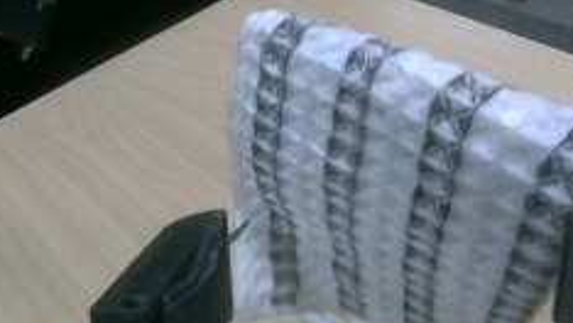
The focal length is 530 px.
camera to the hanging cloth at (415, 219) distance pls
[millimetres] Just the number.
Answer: 174
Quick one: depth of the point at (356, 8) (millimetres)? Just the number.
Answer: 592
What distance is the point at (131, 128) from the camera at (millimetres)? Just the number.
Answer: 504
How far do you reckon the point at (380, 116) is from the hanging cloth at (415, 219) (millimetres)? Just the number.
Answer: 37
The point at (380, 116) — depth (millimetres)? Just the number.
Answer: 165
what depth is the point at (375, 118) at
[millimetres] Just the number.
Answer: 167
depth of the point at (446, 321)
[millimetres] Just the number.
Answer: 206
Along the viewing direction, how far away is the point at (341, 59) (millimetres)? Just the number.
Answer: 173
